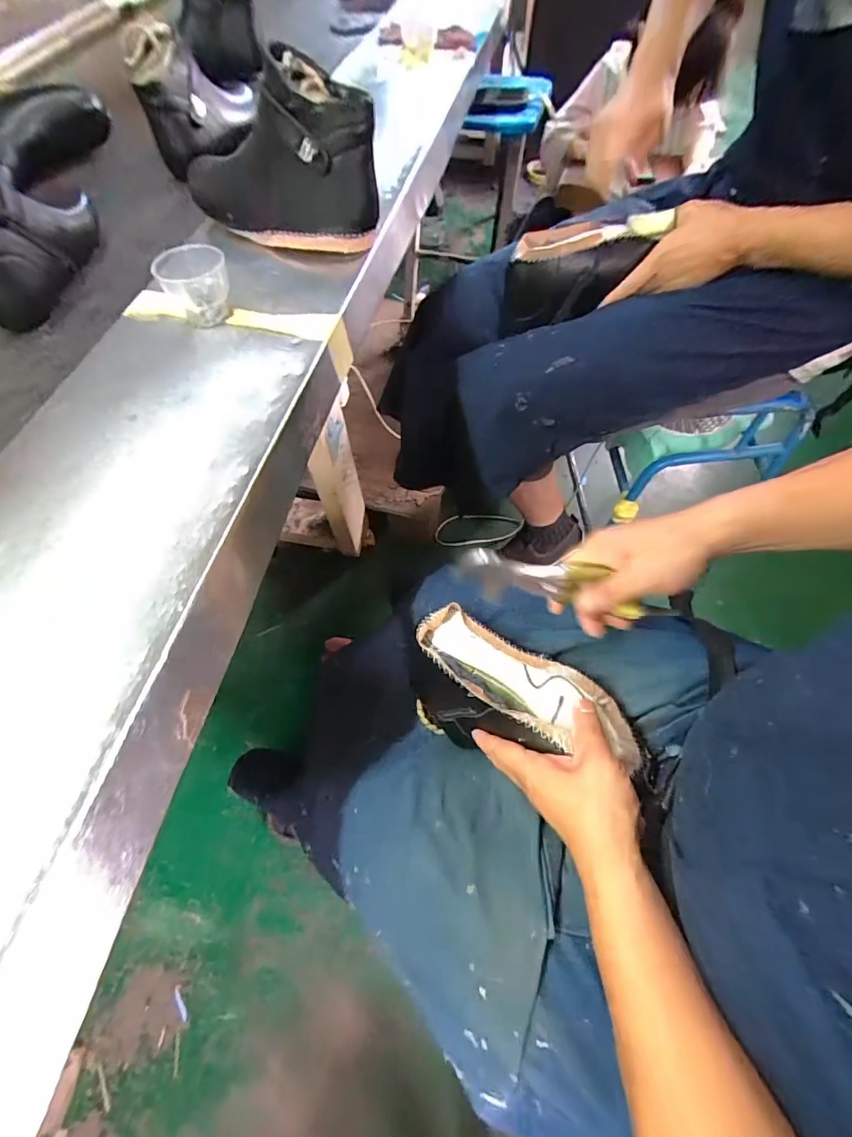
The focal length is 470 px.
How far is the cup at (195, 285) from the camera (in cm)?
46.0
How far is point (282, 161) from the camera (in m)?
0.46
